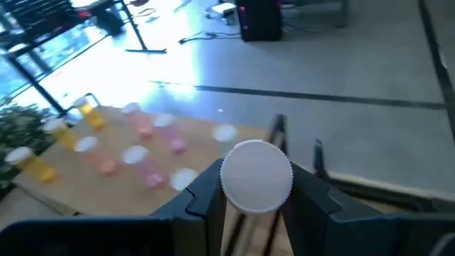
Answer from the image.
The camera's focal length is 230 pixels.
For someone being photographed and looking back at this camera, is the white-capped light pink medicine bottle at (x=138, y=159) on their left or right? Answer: right
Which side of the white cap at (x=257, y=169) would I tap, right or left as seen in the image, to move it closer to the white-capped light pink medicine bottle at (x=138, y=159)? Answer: right
